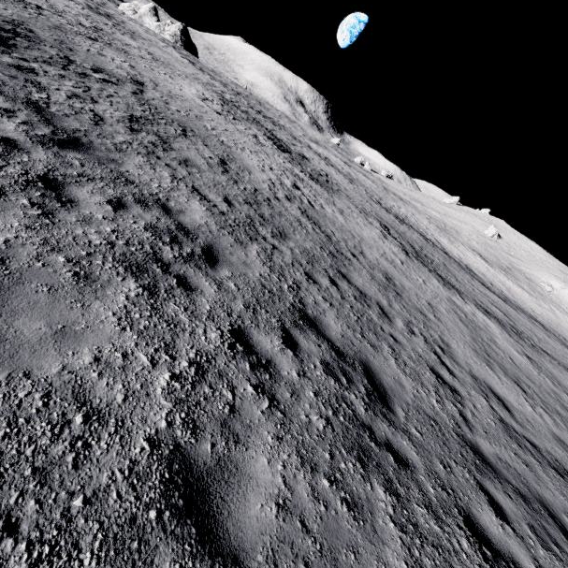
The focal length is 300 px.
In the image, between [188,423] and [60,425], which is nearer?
[60,425]

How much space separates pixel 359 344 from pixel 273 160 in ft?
55.6

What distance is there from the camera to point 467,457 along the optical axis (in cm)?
541

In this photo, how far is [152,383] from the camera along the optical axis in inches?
120

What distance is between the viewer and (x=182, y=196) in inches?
309

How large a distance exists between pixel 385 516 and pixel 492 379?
28.8 feet

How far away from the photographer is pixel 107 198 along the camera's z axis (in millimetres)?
5612

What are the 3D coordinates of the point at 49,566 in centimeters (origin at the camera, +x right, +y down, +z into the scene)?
(-138, 166, 172)

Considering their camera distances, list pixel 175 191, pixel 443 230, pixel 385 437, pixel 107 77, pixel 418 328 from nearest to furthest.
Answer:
pixel 385 437
pixel 175 191
pixel 418 328
pixel 107 77
pixel 443 230

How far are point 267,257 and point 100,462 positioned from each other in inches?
231

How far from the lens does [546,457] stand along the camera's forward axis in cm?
738

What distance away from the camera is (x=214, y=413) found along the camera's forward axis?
10.4 ft

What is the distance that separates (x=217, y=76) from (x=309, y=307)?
253ft

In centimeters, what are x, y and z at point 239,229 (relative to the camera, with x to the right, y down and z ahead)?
(-122, -147, 812)

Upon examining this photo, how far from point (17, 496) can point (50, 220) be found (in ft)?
11.9

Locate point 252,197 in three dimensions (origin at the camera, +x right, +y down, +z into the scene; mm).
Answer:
(-1189, -3205, 11191)

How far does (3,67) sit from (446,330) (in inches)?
630

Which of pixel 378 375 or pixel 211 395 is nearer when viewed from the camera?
pixel 211 395

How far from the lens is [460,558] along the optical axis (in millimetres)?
3457

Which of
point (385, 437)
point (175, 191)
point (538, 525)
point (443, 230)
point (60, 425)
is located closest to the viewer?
point (60, 425)

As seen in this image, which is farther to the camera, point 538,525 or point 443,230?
point 443,230

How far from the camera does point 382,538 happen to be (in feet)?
10.1

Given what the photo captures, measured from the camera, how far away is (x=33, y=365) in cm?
257
